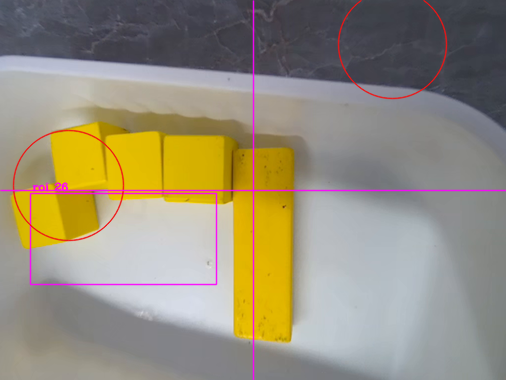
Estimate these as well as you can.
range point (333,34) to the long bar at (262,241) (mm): 102
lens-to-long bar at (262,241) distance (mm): 166
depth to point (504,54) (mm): 166
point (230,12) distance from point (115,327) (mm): 184
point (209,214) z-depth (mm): 187
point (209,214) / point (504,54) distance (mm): 154
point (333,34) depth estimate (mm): 177
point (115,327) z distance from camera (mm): 199
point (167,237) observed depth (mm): 191
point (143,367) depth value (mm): 197
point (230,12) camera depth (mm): 185
